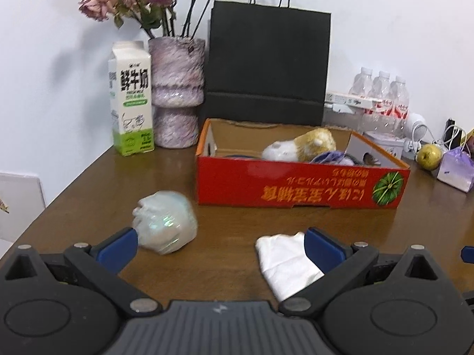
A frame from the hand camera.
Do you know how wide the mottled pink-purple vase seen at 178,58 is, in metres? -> approx. 0.107 m
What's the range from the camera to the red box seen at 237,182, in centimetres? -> approx. 33.0 cm
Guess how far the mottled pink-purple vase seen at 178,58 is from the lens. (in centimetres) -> approx. 47.8 cm
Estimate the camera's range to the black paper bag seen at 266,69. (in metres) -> approx. 0.501 m
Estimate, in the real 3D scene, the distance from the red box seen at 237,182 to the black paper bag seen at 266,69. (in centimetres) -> approx. 28.3 cm
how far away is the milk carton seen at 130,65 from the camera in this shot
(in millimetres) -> approx. 449 mm
